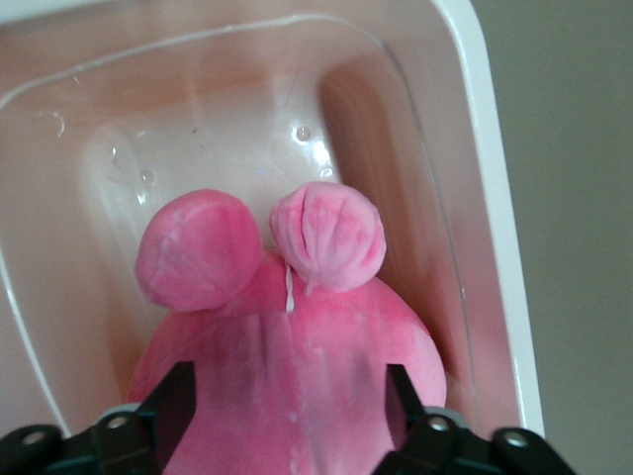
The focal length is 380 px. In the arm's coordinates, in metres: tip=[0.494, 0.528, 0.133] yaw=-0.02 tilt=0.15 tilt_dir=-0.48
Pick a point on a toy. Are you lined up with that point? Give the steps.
Toy: at (291, 331)
Spot straight below the gripper: (292, 370)
Gap right in the image ≈ 0.001 m
Gap up in the image ≈ 0.015 m
Image right, in the arm's axes = (cos(yaw), sin(yaw)) = (cos(-0.02), sin(-0.02)) = (1.000, -0.020)
Image up, in the arm's axes = (-sin(yaw), cos(yaw)) = (0.020, 1.000)
Move = gap right · image right + gap up · image up = 0.001 · (1.000, -0.020) + 0.015 · (0.020, 1.000) = (0.001, 0.015) m
Target = tip + move = (0.494, 0.528) + (0.001, 0.015) = (0.495, 0.543) m
Distance to move = √(0.001² + 0.015²) = 0.015 m
Lined up (within 0.02 m)? 0.015 < 0.02, so yes
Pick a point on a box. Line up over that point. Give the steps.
Box: at (136, 104)
Spot straight below the gripper: (292, 370)
Gap right in the image ≈ -0.085 m
Gap up in the image ≈ 0.128 m
Image right, in the arm's axes = (cos(yaw), sin(yaw)) = (cos(-0.02), sin(-0.02)) = (1.000, -0.020)
Image up, in the arm's axes = (-sin(yaw), cos(yaw)) = (0.020, 1.000)
Move = gap right · image right + gap up · image up = -0.085 · (1.000, -0.020) + 0.128 · (0.020, 1.000) = (-0.082, 0.130) m
Target = tip + move = (0.494, 0.528) + (-0.082, 0.130) = (0.412, 0.658) m
Distance to move = √((-0.082)² + 0.130²) = 0.154 m
Lined up to begin with (within 0.02 m)? 0.154 ≥ 0.02, so no
